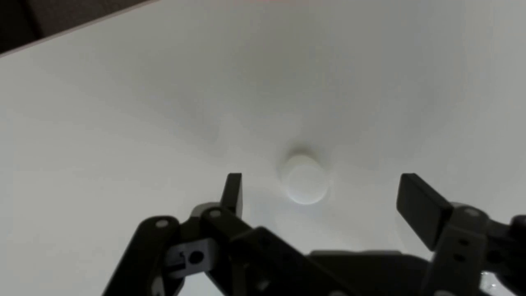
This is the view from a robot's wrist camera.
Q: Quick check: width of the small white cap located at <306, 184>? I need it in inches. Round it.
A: Around 1 inch, I'd say.
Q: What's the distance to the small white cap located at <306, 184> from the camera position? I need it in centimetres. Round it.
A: 18 centimetres from the camera.
